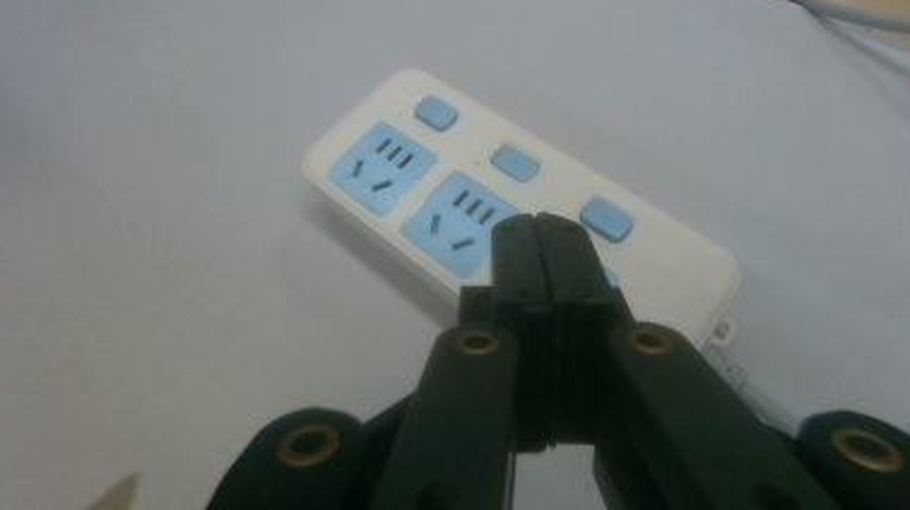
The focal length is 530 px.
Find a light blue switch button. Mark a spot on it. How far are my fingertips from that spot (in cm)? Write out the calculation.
Where the fingertips would meet: at (529, 251), depth ~ 11.2 cm
Light blue switch button: at (607, 217), depth ~ 19.0 cm
Forward = object depth - fingertip depth = 19.0 - 11.2 = 7.8 cm
Right of the fingertips ~ 3.5 cm
Down from the fingertips ~ -0.8 cm
Total distance = sqrt(forward**2 + right**2 + down**2) = sqrt(7.8**2 + 3.5**2 + (-0.8)**2) = 8.6 cm
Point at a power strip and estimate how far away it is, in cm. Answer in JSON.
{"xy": [427, 167], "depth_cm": 20.8}
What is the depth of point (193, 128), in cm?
26.3
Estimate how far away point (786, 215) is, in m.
0.230
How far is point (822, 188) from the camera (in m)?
0.236
